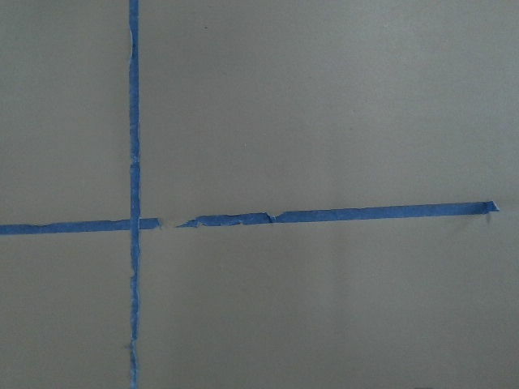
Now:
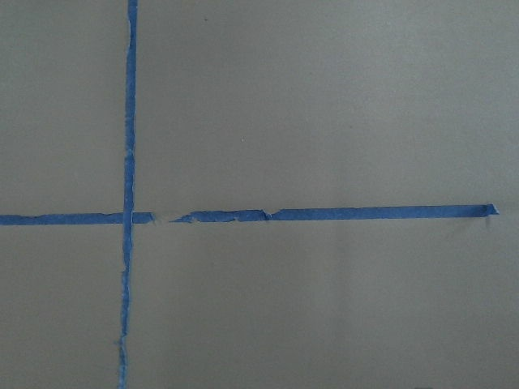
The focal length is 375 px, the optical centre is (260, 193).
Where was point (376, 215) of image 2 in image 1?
[378, 215]
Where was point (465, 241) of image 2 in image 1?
[466, 238]
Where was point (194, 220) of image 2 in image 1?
[199, 224]
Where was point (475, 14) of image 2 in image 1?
[471, 14]
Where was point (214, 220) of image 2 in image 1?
[219, 224]
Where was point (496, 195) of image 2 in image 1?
[496, 192]
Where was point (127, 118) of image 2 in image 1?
[131, 126]
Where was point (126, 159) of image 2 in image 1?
[132, 166]
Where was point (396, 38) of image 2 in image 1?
[394, 40]
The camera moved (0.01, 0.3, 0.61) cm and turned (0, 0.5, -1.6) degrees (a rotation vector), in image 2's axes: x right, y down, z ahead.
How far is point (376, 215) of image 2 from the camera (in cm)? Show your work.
Match in image 1: (378, 215)
Lens distortion: small
Without the rotation = (378, 215) rotated by (0, -0.5, 1.6) degrees = (374, 218)
Shift in y = 218 - 215 = 3 px, too small to triangulate
Depth by eye ≈ 31.3 cm
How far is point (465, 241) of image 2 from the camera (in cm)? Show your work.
Match in image 1: (466, 238)
Lens distortion: small
Without the rotation = (466, 238) rotated by (0, -0.5, 1.6) degrees = (460, 243)
Shift in x = 460 - 465 = -5 px, too small to triangulate
Depth by eye ≈ 30.0 cm
